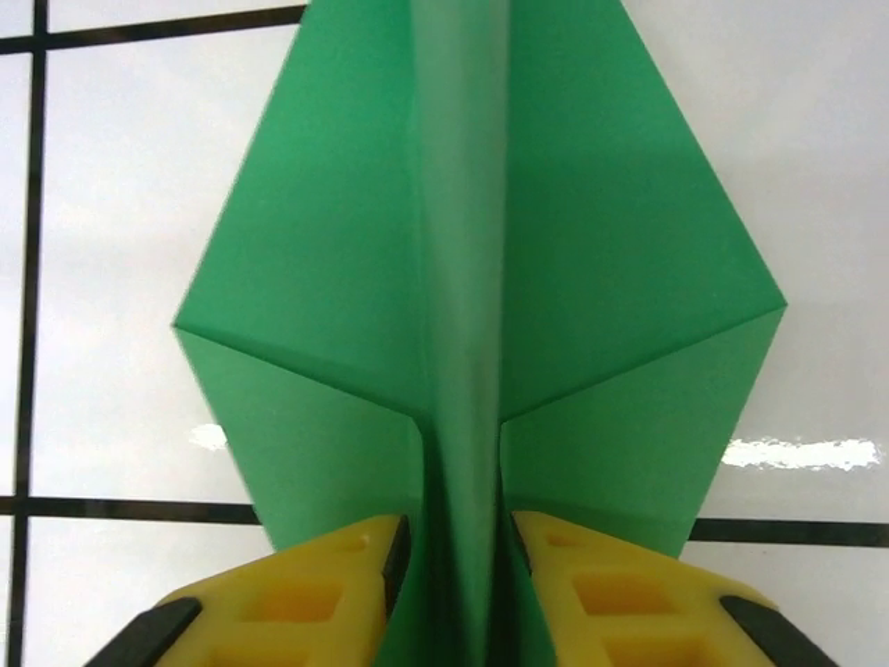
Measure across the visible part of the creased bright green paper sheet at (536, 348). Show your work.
Actual span ≈ 9.7 cm
Opposite edges: (221, 215), (730, 430)
Span in the image = √((730 - 221)² + (430 - 215)²) = 553 px
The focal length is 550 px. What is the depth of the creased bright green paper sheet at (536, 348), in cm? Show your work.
Depth = focal length × actual span / span in the image = 550 × 9.7 / 553 = 9.6 cm
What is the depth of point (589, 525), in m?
0.09
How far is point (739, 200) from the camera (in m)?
0.10
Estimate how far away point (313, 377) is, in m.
0.10
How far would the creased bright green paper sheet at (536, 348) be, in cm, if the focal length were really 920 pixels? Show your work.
Depth = focal length × actual span / span in the image = 920 × 9.7 / 553 = 16.1 cm
